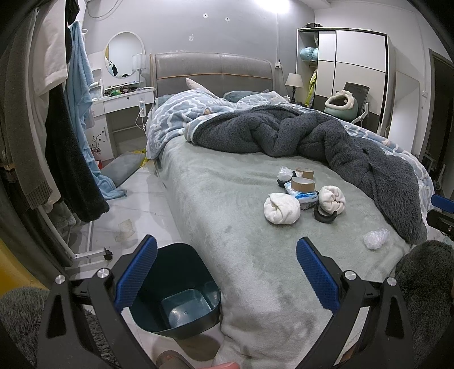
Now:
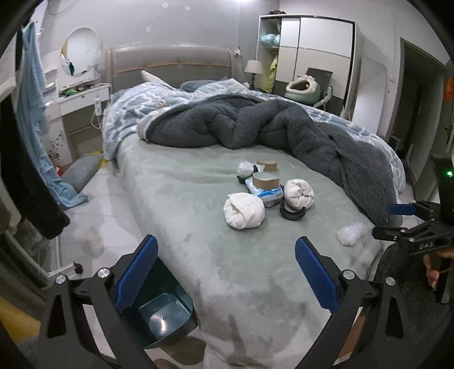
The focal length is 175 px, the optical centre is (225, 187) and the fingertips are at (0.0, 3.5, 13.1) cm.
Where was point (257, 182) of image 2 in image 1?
[295, 185]
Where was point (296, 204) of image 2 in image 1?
[329, 208]
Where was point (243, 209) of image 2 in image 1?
[281, 206]
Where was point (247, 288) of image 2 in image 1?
[277, 277]
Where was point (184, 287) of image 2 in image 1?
[216, 278]
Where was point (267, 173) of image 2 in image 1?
[304, 179]
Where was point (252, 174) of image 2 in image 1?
[291, 178]
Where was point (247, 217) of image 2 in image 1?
[285, 213]
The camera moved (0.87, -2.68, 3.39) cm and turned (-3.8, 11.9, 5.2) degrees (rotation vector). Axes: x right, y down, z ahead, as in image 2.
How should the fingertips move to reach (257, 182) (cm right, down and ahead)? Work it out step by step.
In image 1: (295, 185)
Lens distortion: small
With the camera's turn undone = (295, 185) rotated by (3.8, -11.9, -5.2) degrees = (255, 169)
Shift in y = 169 - 182 = -13 px
Pixels from centre = 169 - 187 = -18 px
Depth = (focal length · move down - pixels from centre · move ahead) / shift = (175 · (-2.68) - (-18) · 3.39) / (-13) = (-469 - (-61.02)) / (-13) = -407.98 / (-13) = 31.4 cm
Right of the camera = (x - centre x) · depth / focal length = (257 - 225) · 31.4 / 175 = 5.7 cm
Down from the camera = (y - centre y) · depth / focal length = (182 - 187) · 31.4 / 175 = -0.9 cm
From the fingertips = (right, down, depth) - fingertips = (5.7, -0.9, 31.4) - (0.0, 3.5, 13.1) = (5.7, -4.4, 18.3) cm
Between the fingers? no
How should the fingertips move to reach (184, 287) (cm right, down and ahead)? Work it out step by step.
In image 1: (216, 278)
Lens distortion: too large to triangulate
Depth by eye ≈ 28.4 cm
Right of the camera ≈ -7.7 cm
Down from the camera ≈ 18.8 cm
From the fingertips = (right, down, depth) - fingertips = (-7.7, 18.8, 28.4) - (0.0, 3.5, 13.1) = (-7.7, 15.3, 15.3) cm
Between the fingers? no
